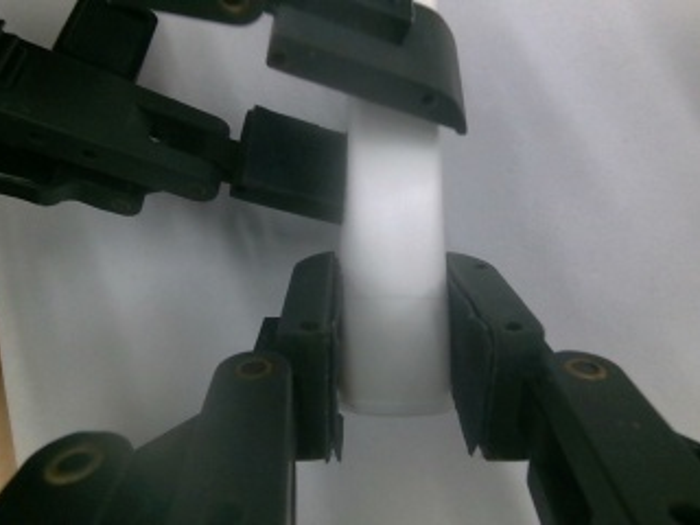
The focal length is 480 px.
(1) Depth to the tube seen at x=392, y=285, please. Tell me briefly.
Solution: 7.7 centimetres, roughly.
(2) Which is more close to camera, point x=545, y=449 or point x=473, y=169? Tell me briefly.
Solution: Point x=545, y=449, I think.
(3) How far is the tube seen at x=392, y=285 away from point x=545, y=449? Tell me briefly.
Solution: 3.2 centimetres or so.
(4) point x=569, y=309 or point x=49, y=480 nearer to camera
Answer in a sentence.
Solution: That would be point x=49, y=480.
